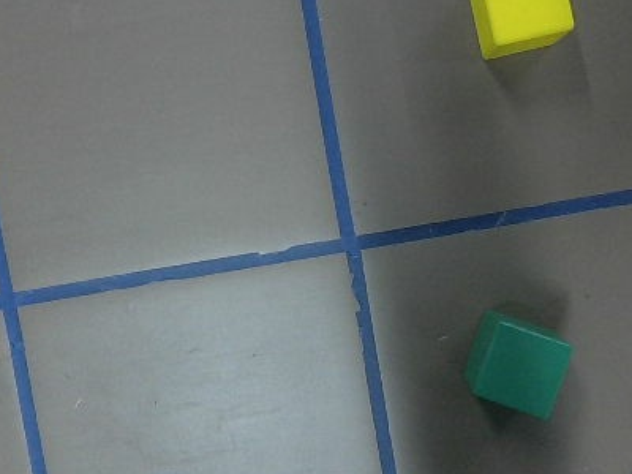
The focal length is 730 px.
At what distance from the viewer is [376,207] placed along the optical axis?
49.6 cm

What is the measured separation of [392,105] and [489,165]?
0.077 meters

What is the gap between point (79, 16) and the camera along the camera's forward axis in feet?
1.638

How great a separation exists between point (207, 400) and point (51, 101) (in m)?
0.230

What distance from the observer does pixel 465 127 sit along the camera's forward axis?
48.9cm

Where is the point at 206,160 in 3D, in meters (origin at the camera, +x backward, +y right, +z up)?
(-0.501, -0.074, 0.052)

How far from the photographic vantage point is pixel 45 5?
0.500 meters

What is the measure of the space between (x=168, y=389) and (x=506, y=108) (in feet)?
0.985

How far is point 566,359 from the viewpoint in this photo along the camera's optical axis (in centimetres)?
44.3

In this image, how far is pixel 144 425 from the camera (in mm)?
514

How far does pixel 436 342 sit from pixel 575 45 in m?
0.221

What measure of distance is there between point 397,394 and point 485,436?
0.068 m

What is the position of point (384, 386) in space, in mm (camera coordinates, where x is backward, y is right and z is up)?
(-503, 47, -103)

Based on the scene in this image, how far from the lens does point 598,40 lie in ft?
1.579

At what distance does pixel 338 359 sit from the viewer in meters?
0.503

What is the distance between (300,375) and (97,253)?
0.163 meters

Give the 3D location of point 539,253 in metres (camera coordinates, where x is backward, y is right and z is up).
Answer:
(-0.492, 0.152, -0.011)

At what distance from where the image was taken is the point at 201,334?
1.665 feet
